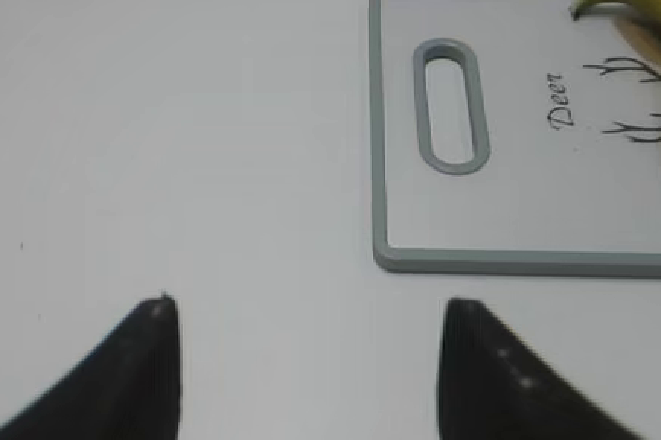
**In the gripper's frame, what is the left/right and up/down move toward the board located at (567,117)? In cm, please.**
15.7 right and 6.2 down

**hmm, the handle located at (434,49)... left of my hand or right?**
right

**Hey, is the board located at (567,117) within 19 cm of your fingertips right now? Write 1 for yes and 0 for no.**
0

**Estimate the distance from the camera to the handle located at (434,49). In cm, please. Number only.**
49.3

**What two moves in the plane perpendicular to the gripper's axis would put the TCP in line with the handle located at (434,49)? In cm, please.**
8.7 right and 3.4 down

